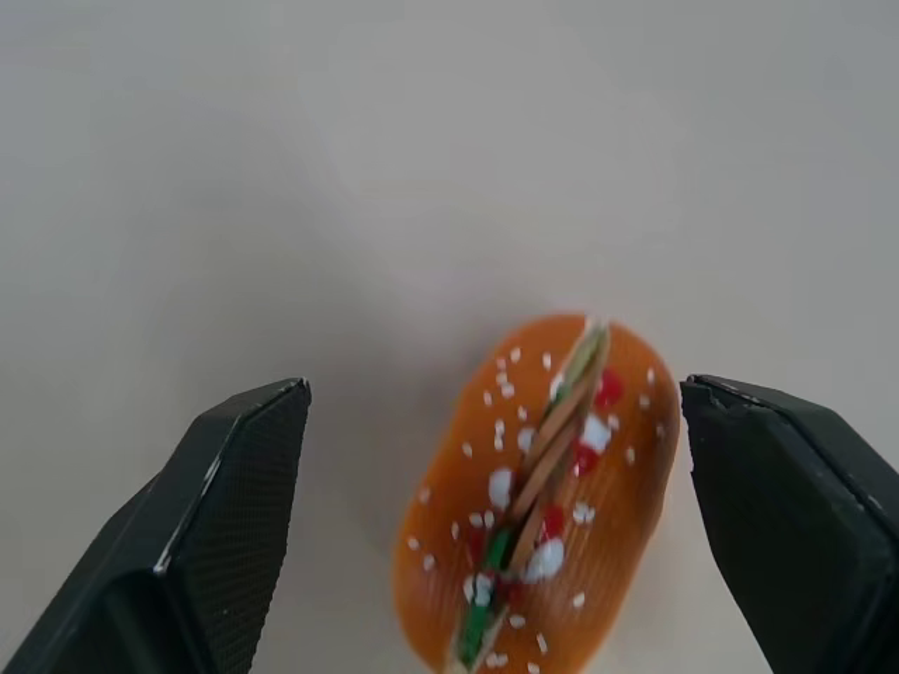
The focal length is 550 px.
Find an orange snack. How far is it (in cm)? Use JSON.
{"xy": [600, 511], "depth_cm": 9.5}
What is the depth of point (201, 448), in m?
0.067
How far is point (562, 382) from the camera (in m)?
0.104
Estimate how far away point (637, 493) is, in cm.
9.8
